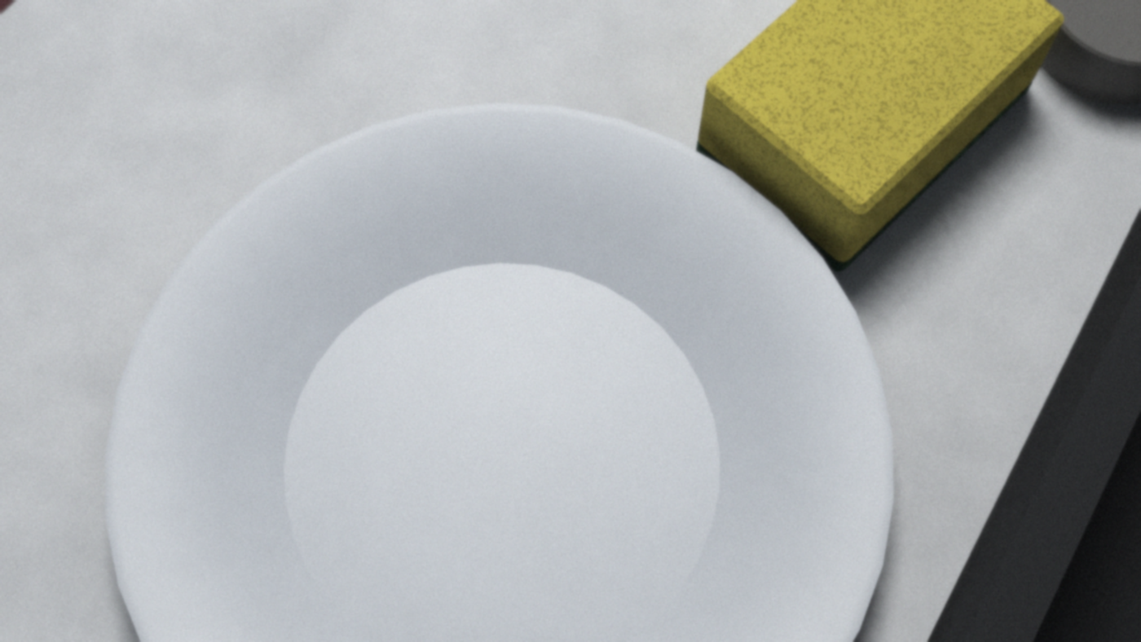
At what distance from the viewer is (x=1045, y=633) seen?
1.391 feet

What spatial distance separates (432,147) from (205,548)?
0.131 meters

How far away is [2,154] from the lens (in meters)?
0.482

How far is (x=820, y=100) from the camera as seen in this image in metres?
0.444

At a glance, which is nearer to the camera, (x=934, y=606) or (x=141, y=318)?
(x=934, y=606)

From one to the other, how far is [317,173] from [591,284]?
0.085 metres

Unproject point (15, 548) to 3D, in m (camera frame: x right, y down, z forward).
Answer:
(-0.151, 0.062, 0.434)

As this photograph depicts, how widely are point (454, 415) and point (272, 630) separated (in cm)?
7.6

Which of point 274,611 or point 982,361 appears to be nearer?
point 274,611

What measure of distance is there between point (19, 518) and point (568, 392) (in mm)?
154

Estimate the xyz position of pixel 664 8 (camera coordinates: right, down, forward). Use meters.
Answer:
(0.030, -0.098, 0.504)

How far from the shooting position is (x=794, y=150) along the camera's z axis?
1.438ft

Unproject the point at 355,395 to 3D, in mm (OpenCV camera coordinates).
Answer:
(-60, 21, 448)

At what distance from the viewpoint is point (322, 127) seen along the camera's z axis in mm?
486

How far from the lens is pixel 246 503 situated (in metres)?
0.432

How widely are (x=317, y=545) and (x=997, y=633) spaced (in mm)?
181

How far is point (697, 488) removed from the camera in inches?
17.24

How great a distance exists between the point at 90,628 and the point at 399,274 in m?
0.128

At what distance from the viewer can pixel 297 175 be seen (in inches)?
18.07

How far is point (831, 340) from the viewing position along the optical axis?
1.449 ft
